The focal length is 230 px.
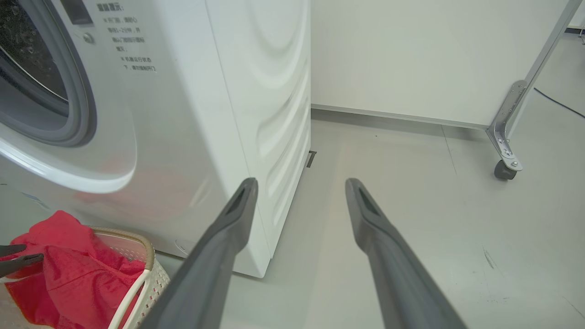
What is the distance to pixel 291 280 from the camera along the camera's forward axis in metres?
0.479

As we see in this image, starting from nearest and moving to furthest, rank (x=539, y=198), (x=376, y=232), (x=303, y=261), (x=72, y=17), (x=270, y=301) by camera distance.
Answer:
1. (x=376, y=232)
2. (x=72, y=17)
3. (x=270, y=301)
4. (x=303, y=261)
5. (x=539, y=198)

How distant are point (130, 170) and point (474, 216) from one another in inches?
29.87

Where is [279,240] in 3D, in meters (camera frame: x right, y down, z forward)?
(-0.033, 0.146, 0.550)

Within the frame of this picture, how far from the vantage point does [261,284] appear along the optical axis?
0.474m

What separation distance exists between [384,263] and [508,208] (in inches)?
30.10

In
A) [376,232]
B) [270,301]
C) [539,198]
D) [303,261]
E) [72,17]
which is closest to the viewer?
[376,232]

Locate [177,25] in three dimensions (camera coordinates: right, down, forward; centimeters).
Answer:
(-8.3, -11.1, 15.8)

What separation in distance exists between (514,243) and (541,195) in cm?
23.3

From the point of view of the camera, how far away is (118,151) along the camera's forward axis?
0.955 feet

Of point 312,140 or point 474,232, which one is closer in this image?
point 474,232

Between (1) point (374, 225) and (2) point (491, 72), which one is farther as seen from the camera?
(2) point (491, 72)

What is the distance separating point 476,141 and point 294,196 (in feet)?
2.340

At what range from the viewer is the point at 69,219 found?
0.403 metres

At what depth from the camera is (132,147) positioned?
27.6cm

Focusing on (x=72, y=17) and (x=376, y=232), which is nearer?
(x=376, y=232)

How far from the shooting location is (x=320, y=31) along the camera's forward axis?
658 mm

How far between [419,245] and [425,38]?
54.8 cm

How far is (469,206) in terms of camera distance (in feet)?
1.973

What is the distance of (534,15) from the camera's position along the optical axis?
49.7 cm

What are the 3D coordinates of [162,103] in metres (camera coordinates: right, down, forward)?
(-0.114, -0.068, 0.196)

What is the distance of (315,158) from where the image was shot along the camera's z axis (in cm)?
76.5

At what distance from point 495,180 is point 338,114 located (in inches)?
23.33
